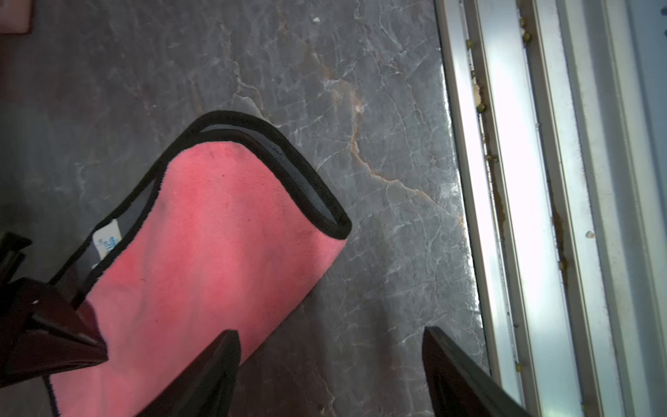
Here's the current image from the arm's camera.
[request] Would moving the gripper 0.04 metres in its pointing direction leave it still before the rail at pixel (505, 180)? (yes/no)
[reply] Yes
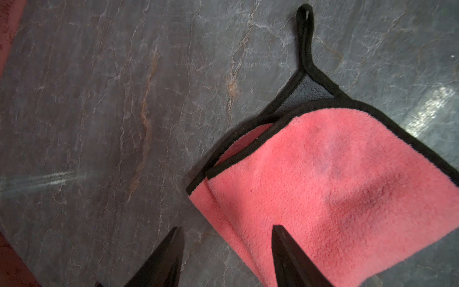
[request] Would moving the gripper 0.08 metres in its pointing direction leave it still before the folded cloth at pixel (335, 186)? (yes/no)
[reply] No
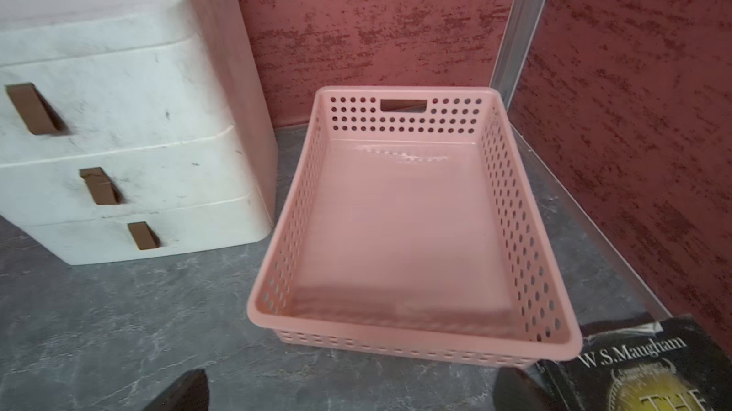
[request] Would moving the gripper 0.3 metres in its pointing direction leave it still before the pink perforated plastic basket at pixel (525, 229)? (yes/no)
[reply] No
